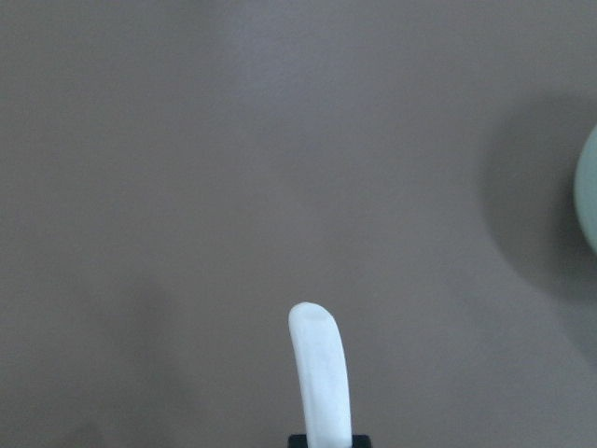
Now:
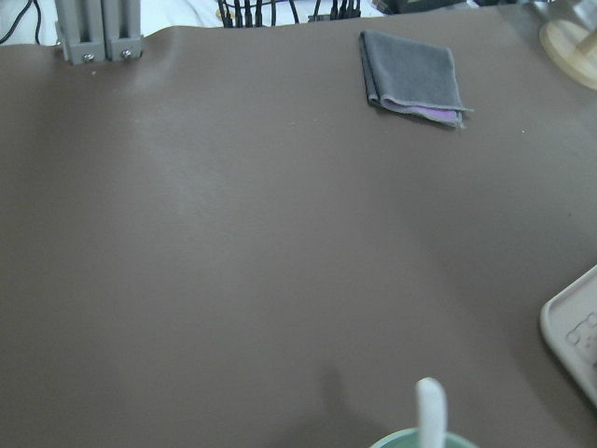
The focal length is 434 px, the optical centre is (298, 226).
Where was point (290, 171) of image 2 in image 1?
out of view
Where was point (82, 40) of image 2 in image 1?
out of view
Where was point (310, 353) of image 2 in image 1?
[471, 80]
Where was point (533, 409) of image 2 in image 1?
out of view
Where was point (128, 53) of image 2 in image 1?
out of view
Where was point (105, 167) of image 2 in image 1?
out of view
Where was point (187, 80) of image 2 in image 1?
out of view
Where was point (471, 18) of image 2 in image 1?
out of view
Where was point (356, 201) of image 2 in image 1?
out of view
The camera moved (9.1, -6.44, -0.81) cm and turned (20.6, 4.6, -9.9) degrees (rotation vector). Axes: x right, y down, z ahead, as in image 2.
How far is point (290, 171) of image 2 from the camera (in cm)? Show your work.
Match in image 1: out of view, so can't triangulate
Estimated depth ≈ 40.4 cm
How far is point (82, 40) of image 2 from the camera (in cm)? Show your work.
Match in image 1: out of view, so can't triangulate
Estimated depth ≈ 37.6 cm
